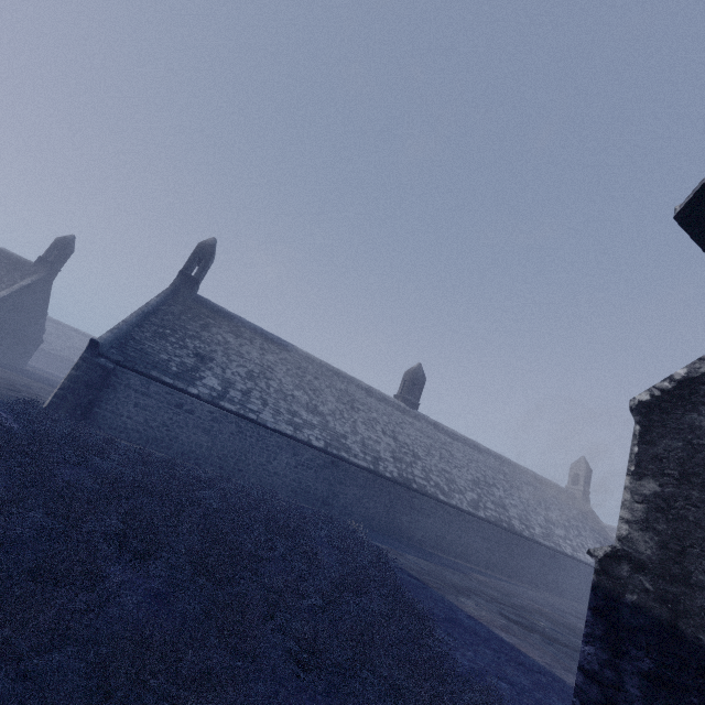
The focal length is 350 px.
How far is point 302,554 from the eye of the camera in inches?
266

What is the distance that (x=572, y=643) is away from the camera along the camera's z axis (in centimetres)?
1063

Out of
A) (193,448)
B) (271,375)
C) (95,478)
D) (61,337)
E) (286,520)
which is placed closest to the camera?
(95,478)

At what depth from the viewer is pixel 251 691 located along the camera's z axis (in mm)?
2689

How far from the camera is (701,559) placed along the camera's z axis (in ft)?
11.3

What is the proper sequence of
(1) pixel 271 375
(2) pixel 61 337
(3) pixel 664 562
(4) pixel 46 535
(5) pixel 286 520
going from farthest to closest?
(2) pixel 61 337 > (1) pixel 271 375 > (5) pixel 286 520 > (4) pixel 46 535 > (3) pixel 664 562

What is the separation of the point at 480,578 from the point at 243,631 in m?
17.7

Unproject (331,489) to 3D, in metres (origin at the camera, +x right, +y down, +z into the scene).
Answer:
(-1.15, 7.33, 18.83)

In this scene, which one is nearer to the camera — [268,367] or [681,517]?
[681,517]

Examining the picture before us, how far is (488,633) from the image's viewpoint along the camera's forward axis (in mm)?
7984

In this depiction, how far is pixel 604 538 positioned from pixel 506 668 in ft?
114

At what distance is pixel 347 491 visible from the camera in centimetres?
1922

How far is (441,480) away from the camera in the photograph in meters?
23.4

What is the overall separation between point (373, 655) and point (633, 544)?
306 cm

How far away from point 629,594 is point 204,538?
5222 millimetres

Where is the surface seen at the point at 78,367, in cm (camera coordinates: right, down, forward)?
(-1128, 61, 1452)

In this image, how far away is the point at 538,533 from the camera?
2550 centimetres

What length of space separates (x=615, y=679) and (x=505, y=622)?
25.7 feet

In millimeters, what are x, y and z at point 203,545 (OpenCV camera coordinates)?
(-2068, 2678, 4883)

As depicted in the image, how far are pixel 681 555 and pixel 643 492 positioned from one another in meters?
0.62

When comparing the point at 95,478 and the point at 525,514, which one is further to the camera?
the point at 525,514

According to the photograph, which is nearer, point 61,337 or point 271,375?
point 271,375

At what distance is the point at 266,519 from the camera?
7.85 meters
